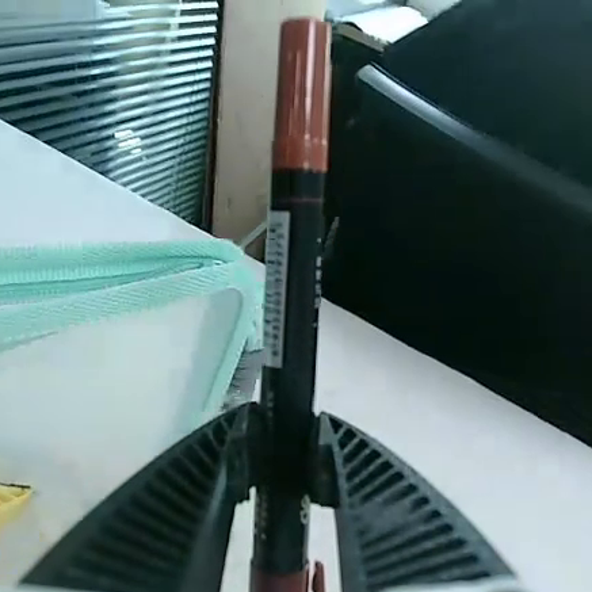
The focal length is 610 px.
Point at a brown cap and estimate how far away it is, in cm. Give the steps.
Position in the image: (301, 142)
Edges: (278, 93), (329, 95)
Span in pixels = sqrt((329 - 278)**2 + (95 - 93)**2) = 51 px
Actual span ~ 1.1 cm
Distance = focal length * actual span / span in pixels = 610 * 1.1 / 51 = 13.2 cm
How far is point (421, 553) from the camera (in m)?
0.089
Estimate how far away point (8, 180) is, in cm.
57.5
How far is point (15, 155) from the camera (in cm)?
61.1
